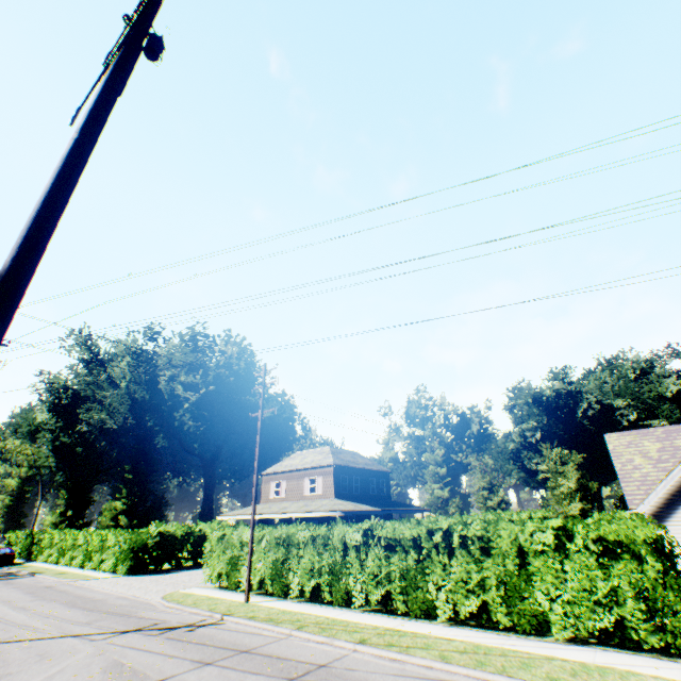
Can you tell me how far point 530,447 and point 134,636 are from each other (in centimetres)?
5503

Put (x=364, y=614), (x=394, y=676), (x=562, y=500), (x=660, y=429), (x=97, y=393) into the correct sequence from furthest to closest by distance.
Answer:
1. (x=97, y=393)
2. (x=562, y=500)
3. (x=660, y=429)
4. (x=364, y=614)
5. (x=394, y=676)

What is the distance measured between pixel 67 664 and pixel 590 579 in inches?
620

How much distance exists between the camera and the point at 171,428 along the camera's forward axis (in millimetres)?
54719

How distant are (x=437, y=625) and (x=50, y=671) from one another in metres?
11.5

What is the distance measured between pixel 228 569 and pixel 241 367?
48241 millimetres

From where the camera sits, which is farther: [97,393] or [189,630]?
[97,393]

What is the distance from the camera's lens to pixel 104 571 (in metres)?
27.3

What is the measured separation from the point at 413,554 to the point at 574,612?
17.2 feet

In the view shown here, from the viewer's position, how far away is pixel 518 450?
5391 centimetres

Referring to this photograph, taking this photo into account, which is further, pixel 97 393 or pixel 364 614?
pixel 97 393

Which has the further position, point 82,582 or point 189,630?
point 82,582

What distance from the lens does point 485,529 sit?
12.3 meters

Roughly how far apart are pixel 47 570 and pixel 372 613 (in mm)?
31986

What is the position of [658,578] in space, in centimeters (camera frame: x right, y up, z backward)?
(859, -643, -921)

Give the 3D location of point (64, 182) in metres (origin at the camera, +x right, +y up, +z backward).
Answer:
(-2.84, 1.63, -3.50)

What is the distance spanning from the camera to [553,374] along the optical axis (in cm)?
5528

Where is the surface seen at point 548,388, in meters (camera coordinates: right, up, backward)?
(34.61, -8.06, -56.66)

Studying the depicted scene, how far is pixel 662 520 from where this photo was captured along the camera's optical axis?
16344 millimetres

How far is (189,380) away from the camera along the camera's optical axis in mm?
53844

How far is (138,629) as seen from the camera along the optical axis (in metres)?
12.7

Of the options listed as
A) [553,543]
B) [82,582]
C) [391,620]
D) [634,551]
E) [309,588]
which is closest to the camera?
[634,551]

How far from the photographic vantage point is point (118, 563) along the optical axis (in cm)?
2581
